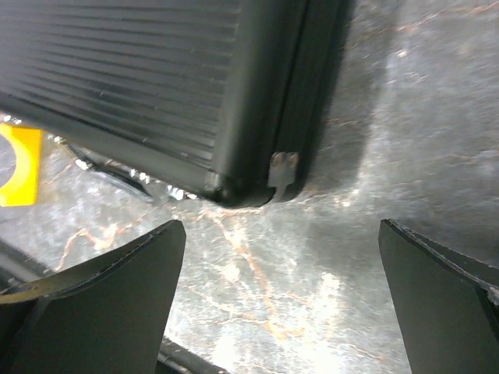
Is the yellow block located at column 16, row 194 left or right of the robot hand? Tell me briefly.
That's left.
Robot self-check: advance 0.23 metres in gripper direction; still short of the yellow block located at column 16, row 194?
No.
